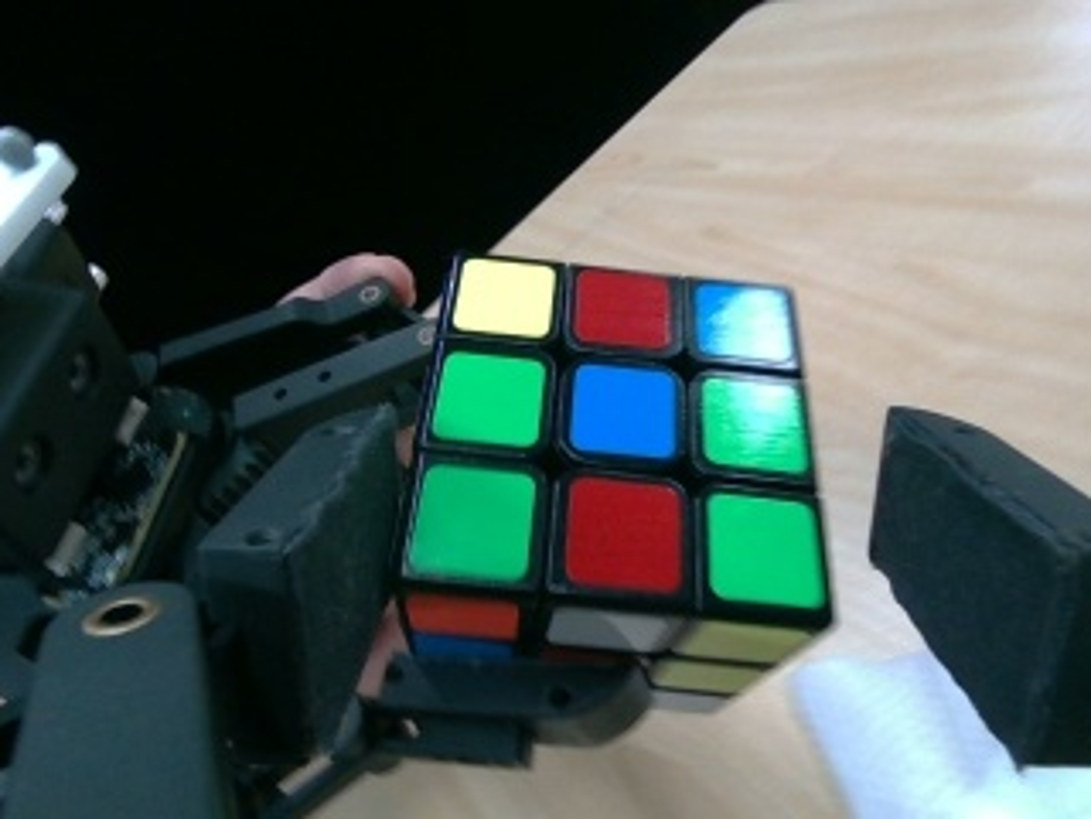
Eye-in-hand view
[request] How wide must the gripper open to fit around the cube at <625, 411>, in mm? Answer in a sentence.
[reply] The cube at <625, 411> measures 55 mm across.
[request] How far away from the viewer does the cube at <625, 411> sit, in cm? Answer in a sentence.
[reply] The estimated depth of the cube at <625, 411> from the camera is 10.8 cm.
